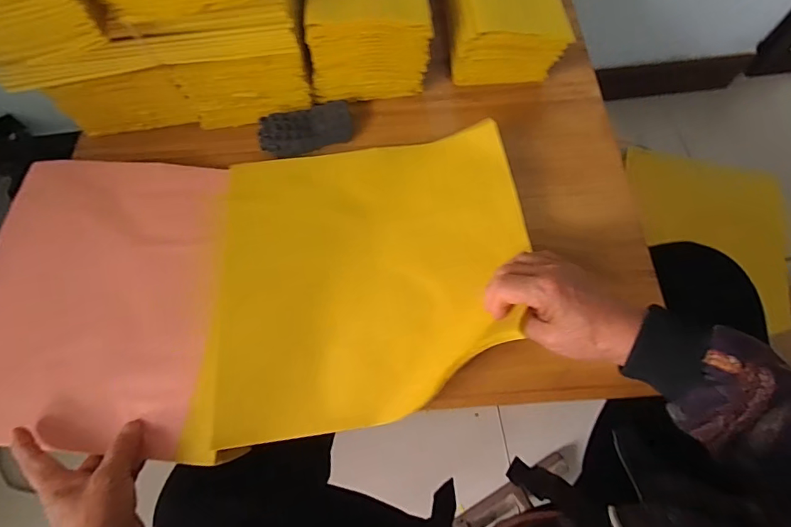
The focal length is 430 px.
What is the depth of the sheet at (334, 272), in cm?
43.9
